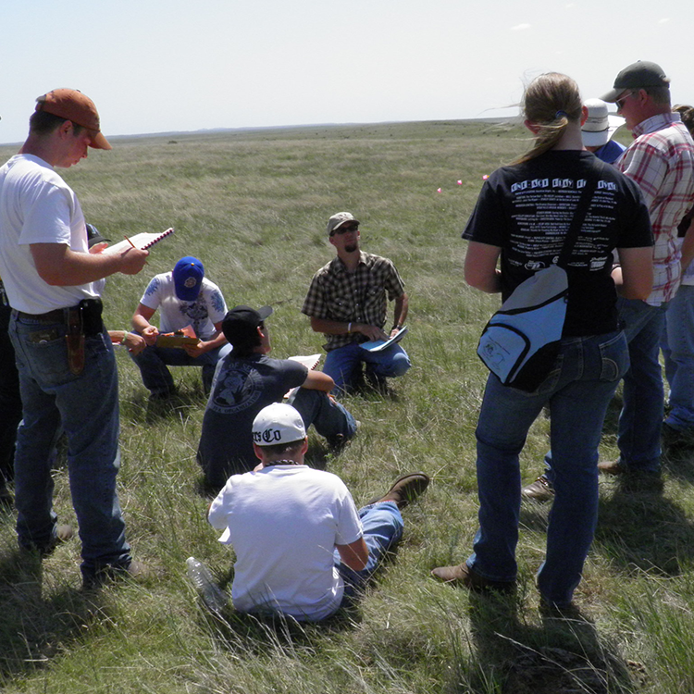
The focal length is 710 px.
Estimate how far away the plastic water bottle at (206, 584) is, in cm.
314.6
